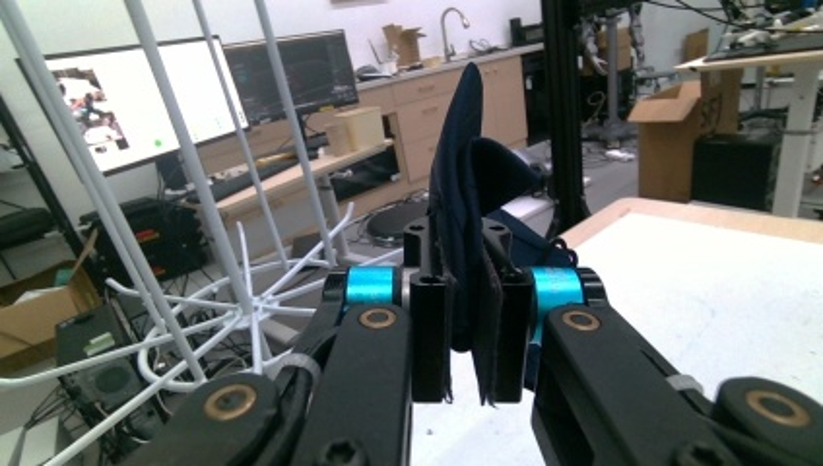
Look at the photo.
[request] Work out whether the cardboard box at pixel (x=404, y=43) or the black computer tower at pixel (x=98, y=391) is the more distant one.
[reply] the cardboard box
